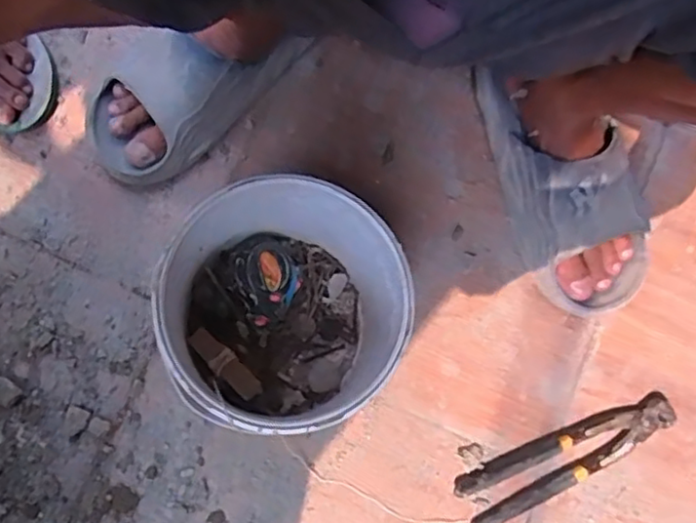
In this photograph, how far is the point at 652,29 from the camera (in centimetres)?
35.5

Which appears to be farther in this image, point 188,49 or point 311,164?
point 311,164

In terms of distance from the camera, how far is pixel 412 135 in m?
0.685

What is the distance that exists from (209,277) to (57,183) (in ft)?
0.682

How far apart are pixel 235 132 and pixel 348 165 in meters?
0.124

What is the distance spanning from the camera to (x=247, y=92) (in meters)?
0.653

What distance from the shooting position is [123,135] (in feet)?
2.061

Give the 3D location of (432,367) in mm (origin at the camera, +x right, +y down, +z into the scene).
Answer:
(81, 105, 649)

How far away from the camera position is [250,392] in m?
0.572

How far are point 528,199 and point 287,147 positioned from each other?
9.86 inches

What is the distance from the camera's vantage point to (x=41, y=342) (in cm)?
60.5

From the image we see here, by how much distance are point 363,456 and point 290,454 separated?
7.1 centimetres

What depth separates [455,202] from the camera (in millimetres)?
681

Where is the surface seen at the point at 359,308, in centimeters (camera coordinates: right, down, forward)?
(0.9, 4.7, 64.4)

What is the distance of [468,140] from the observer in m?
0.695

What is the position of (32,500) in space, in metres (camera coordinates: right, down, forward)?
(-0.297, 0.224, 0.579)

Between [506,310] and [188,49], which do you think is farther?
[506,310]

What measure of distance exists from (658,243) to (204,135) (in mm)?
483

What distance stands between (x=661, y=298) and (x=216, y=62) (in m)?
0.506

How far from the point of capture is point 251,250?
583 millimetres
